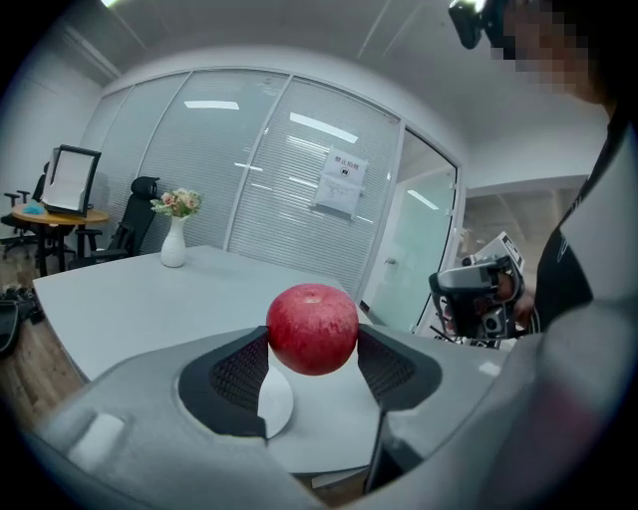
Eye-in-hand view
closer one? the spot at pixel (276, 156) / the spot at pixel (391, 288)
The spot at pixel (276, 156)
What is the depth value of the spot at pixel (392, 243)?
191.9 centimeters
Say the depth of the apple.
6.4 centimeters
